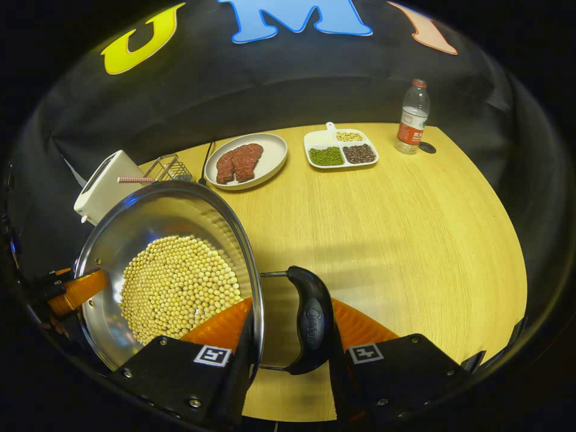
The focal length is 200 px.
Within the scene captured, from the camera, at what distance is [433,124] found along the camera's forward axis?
0.44 m

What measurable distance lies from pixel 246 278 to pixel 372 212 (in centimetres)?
25.6

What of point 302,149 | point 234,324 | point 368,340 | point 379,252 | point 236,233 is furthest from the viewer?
point 302,149

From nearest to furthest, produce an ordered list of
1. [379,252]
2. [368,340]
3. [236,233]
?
[368,340] → [236,233] → [379,252]

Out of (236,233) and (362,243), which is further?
(362,243)

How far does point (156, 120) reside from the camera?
44.2 centimetres

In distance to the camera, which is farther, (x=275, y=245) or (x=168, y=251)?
(x=275, y=245)

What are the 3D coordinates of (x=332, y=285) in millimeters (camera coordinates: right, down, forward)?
(66, 117, 262)

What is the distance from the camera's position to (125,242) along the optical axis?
186 mm

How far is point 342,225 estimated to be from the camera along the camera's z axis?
31.8cm

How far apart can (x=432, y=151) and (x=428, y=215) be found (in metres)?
0.26

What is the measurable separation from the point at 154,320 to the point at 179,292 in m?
0.06

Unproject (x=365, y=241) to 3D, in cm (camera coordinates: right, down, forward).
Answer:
(12.6, 4.6, 29.2)

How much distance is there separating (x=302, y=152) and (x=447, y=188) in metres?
0.36

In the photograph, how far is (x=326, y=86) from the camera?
388 millimetres

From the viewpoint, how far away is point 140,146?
1.739ft

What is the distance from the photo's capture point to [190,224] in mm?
196

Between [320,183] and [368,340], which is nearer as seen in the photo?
[368,340]

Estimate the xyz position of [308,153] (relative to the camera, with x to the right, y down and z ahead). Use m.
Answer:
(0.048, -0.165, 0.424)

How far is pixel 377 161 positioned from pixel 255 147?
0.30 metres

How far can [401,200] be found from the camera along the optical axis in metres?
0.32

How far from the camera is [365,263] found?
271 millimetres

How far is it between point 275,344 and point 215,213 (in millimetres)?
220
